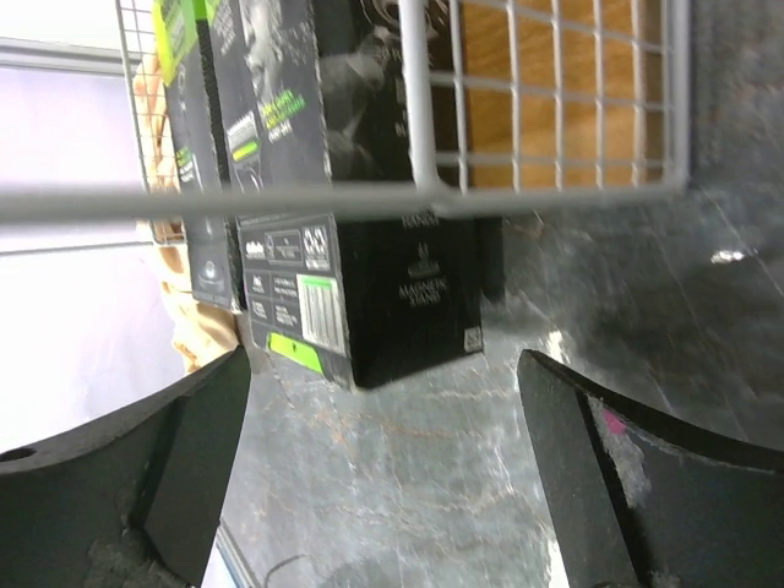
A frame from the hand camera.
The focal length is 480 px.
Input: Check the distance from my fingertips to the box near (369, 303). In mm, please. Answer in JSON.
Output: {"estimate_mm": 19}
